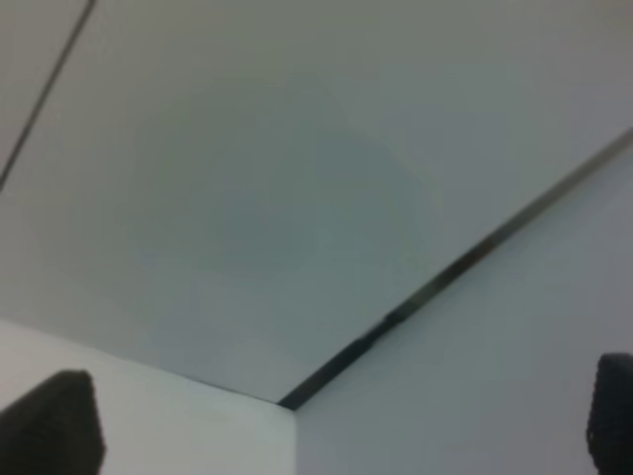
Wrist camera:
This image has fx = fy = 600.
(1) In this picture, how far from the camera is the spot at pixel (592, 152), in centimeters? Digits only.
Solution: 58.6
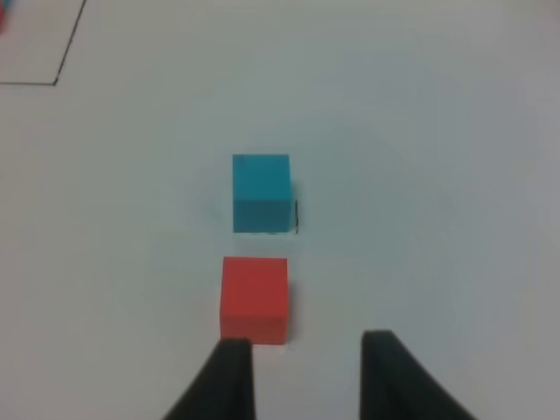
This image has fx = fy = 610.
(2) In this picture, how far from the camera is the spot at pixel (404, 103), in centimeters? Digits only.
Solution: 53.7
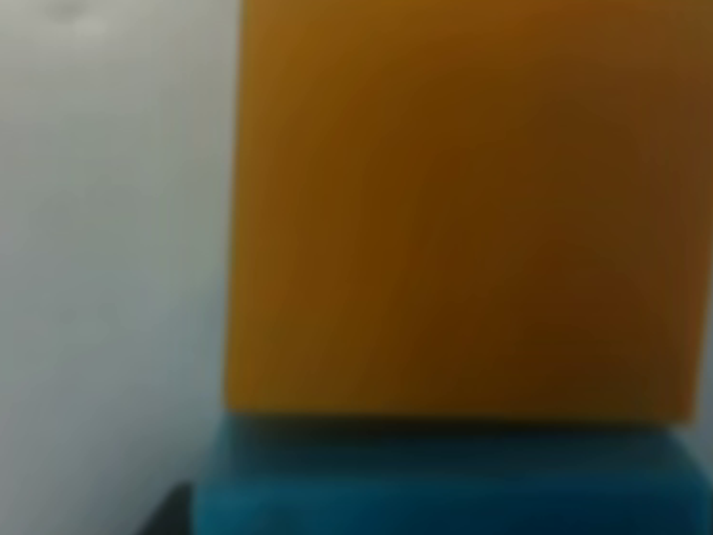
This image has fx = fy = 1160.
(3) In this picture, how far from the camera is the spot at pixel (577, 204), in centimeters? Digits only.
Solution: 9.9
